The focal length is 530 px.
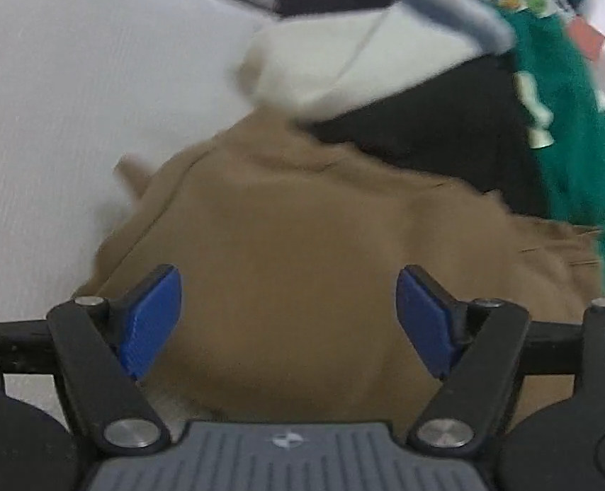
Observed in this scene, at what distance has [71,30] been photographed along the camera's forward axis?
0.498 m

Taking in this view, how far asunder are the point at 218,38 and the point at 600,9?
76.55 inches

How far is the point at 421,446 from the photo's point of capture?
6.4 cm

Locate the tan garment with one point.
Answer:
(327, 247)

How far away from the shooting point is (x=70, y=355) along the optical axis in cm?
8.2

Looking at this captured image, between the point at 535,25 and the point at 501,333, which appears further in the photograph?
the point at 535,25

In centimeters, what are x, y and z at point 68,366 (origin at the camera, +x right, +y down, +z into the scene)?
(-3.7, 2.1, 7.9)

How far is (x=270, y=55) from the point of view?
54.6 cm

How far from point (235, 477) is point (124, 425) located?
0.018m

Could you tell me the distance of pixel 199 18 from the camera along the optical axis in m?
0.668

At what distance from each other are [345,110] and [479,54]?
0.163 m

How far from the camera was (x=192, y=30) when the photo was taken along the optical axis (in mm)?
636

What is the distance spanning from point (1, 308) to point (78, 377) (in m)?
0.249

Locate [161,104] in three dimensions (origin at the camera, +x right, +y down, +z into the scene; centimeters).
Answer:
(-13.9, -13.6, 49.6)

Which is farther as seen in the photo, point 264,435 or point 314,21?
point 314,21

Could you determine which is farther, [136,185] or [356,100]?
[356,100]

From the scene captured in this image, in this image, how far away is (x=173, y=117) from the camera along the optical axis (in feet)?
1.609

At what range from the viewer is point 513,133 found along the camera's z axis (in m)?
0.521
